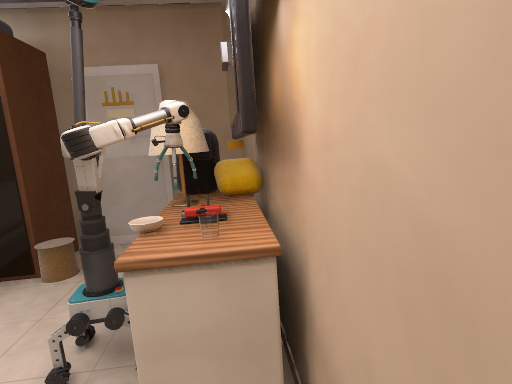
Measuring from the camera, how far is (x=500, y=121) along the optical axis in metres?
0.266

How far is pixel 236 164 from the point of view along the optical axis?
1.960 meters

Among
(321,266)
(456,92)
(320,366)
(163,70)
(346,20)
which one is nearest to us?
(456,92)

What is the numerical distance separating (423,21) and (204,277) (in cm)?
88.3

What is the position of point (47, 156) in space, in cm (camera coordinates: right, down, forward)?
(-212.2, -36.1, 312.3)

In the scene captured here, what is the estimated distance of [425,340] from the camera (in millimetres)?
402

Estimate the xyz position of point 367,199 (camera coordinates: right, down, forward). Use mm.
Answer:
(195, 13, 536)

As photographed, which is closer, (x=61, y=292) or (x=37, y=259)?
(x=61, y=292)

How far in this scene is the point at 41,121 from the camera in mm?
3071

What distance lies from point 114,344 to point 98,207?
0.853 meters

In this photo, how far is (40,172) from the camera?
117.43 inches

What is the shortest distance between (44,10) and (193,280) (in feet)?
12.362

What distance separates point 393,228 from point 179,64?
11.608 feet

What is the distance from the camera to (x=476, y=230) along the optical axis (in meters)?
0.303

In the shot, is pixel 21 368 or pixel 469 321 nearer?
pixel 469 321

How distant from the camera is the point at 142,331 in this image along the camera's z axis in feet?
3.315

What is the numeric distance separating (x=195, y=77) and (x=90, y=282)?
264.5cm

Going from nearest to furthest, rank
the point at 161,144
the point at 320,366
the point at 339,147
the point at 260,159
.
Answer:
1. the point at 339,147
2. the point at 320,366
3. the point at 161,144
4. the point at 260,159

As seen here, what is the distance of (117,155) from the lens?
3539 mm

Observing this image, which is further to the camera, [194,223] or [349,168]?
[194,223]

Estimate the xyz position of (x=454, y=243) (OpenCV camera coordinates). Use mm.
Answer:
(216, 56, 334)

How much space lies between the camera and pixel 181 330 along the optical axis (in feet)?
3.358

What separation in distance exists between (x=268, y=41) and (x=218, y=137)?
2.297 m
